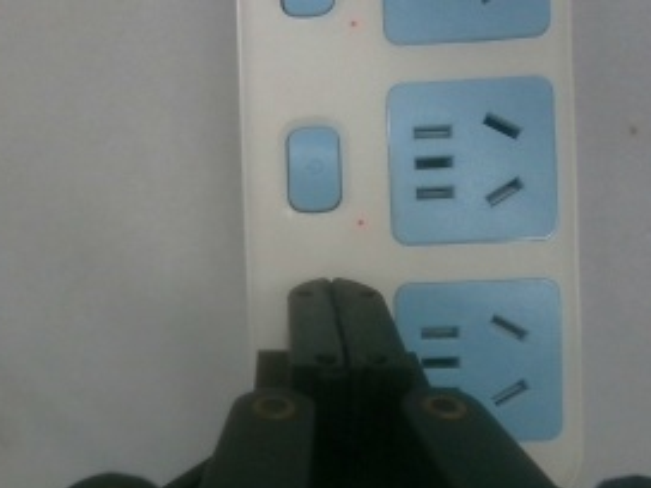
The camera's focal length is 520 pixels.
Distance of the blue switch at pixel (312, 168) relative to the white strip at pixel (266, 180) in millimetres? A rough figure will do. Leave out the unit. 10
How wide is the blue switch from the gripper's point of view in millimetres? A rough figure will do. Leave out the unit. 11
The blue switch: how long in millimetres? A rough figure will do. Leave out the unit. 18
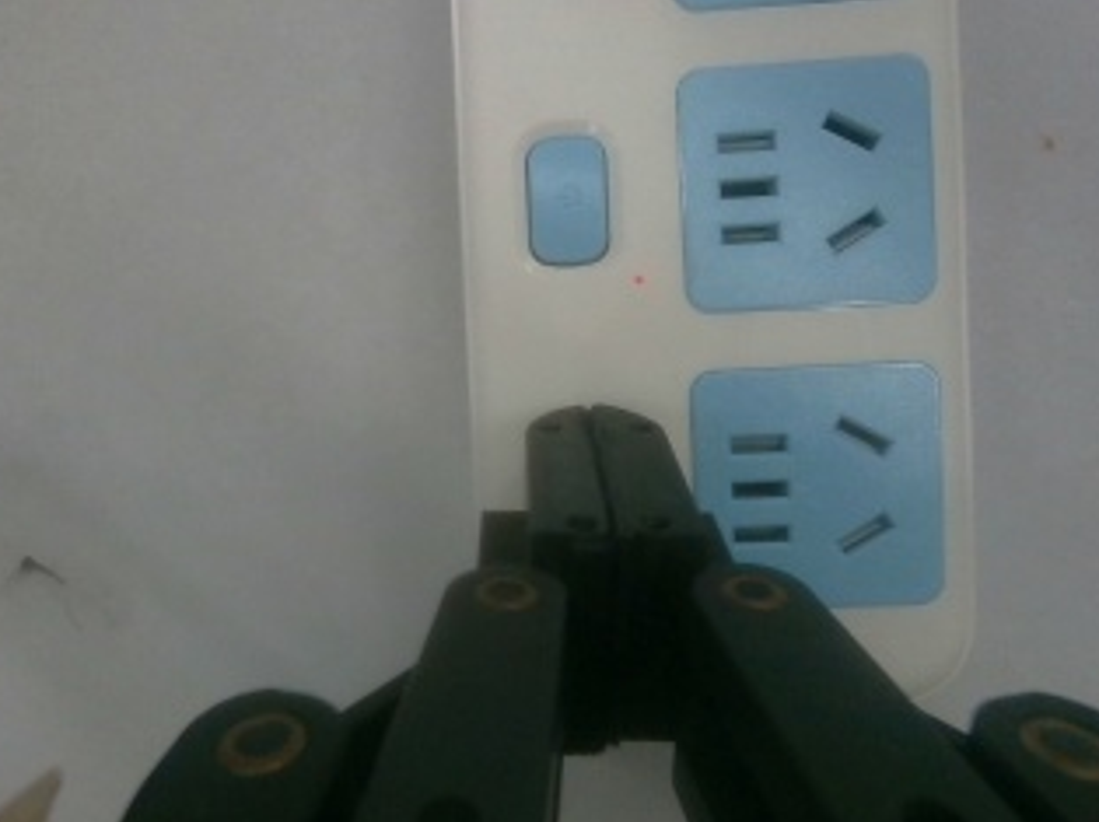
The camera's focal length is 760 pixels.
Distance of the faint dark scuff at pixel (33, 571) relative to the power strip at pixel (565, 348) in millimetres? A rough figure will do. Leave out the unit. 112
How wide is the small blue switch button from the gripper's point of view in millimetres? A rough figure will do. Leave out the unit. 11
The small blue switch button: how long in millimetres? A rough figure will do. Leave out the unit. 18
